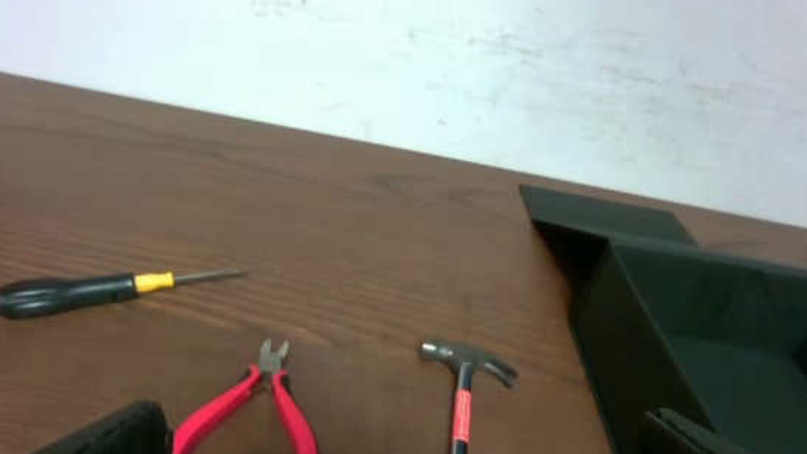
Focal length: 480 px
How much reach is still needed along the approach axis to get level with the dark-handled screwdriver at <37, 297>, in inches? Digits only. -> 7.1
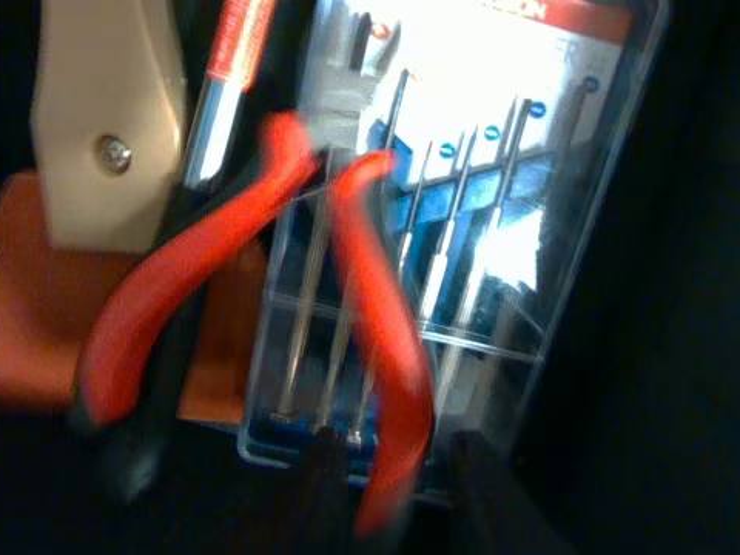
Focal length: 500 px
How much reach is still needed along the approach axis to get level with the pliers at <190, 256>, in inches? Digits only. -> 0.7
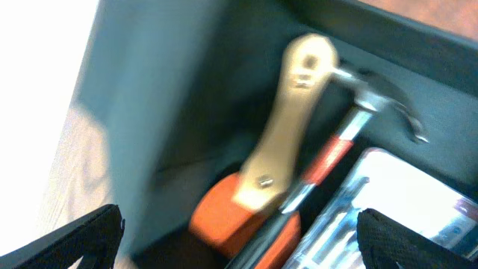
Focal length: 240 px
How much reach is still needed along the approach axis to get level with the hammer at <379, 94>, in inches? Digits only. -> 2.5
